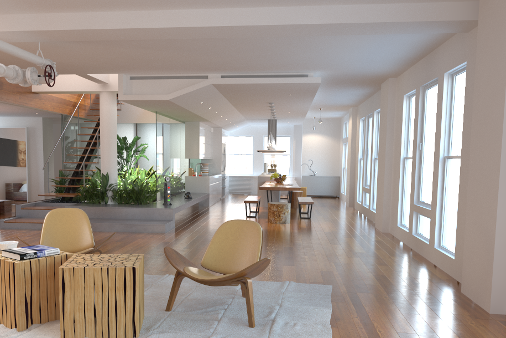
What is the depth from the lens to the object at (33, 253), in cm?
383.1
